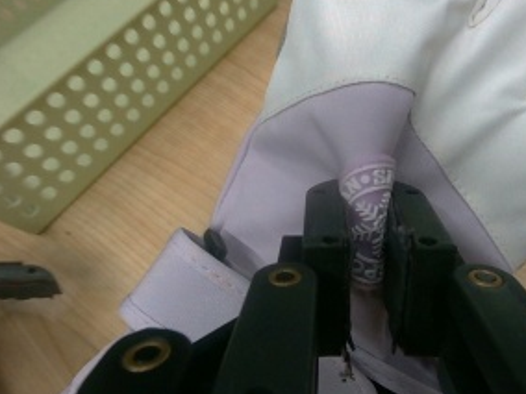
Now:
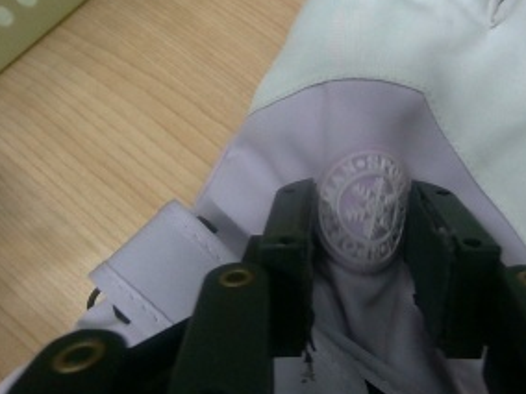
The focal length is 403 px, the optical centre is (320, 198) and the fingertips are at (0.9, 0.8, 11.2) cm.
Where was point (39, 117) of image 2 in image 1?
[124, 214]
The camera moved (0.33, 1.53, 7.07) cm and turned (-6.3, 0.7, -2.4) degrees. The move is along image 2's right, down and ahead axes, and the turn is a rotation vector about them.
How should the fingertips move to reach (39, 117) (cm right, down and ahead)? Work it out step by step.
Match in image 1: (124, 214)
Lens distortion: small
Without the rotation = (124, 214) rotated by (6.3, -0.7, 2.4) degrees = (118, 161)
Disparity in x = 118 - 39 = 79 px
Pixels from centre = 118 - 320 = -202 px
Depth = (focal length · move right - pixels from centre · move ahead) / disparity = (403 · 0.33 - (-202) · 7.07) / 79 = (132.99 - (-1428.14)) / 79 = 1561.13 / 79 = 19.8 cm
Right of the camera ≈ -14.0 cm
Down from the camera ≈ -4.0 cm
Offset = (right, down, depth) - fingertips = (-14.0, -4.0, 19.8) - (0.9, 0.8, 11.2) = (-14.9, -4.8, 8.6) cm
Between the fingers? no
